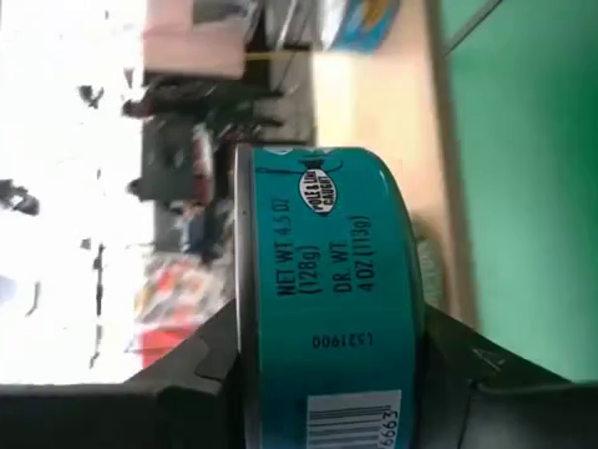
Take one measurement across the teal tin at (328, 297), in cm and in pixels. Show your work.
Real span ≈ 3.5 cm
Opposite edges: (237, 299), (420, 296)
Span in the image = √((420 - 237)² + (299 - 296)²) = 183 px
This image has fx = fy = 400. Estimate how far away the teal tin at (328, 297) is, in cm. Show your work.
Depth = focal length · real span / span in the image = 400 · 3.5 / 183 = 7.7 cm
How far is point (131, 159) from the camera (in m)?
3.209
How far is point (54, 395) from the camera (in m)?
0.034
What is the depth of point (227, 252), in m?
3.242
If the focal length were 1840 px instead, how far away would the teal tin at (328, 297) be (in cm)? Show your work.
Depth = focal length · real span / span in the image = 1840 · 3.5 / 183 = 35.2 cm
